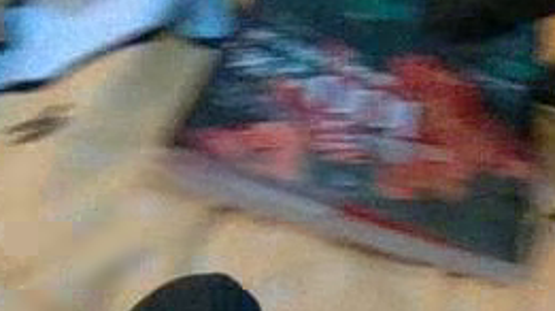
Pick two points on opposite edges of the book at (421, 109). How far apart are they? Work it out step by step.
Real span ≈ 12.9 cm
Edge pixels: (226, 46), (531, 145)
Apparent span = √((531 - 226)² + (145 - 46)²) = 321 px
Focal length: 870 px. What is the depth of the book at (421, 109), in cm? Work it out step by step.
Depth = focal length × real span / apparent span = 870 × 12.9 / 321 = 35.0 cm
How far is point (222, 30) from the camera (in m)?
0.357
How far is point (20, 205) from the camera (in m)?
0.283
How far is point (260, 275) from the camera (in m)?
0.289
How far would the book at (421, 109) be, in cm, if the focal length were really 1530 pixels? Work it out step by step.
Depth = focal length × real span / apparent span = 1530 × 12.9 / 321 = 61.5 cm
